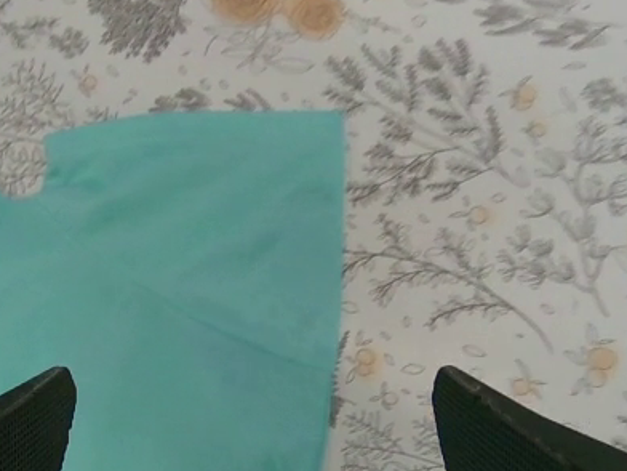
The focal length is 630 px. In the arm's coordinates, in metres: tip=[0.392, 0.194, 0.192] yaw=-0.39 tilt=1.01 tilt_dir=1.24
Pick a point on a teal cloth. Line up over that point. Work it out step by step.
Teal cloth: at (167, 269)
Spot straight below the gripper: (290, 383)
Offset right in the picture ~ -0.065 m
Offset up in the picture ~ 0.060 m
Picture right, in the arm's axes = (cos(yaw), sin(yaw)) = (cos(-0.39), sin(-0.39)) = (0.925, -0.380)
Picture up, in the arm's axes = (-sin(yaw), cos(yaw)) = (0.380, 0.925)
Move = offset right * picture right + offset up * picture up = -0.065 * (0.925, -0.380) + 0.060 * (0.380, 0.925) = (-0.037, 0.080) m
Target = tip + move = (0.392, 0.194) + (-0.037, 0.080) = (0.355, 0.274) m
Length of the move = sqrt((-0.037)**2 + 0.080**2) = 0.088 m
Lined up to begin with (within 0.02 m)? 0.088 >= 0.02, so no
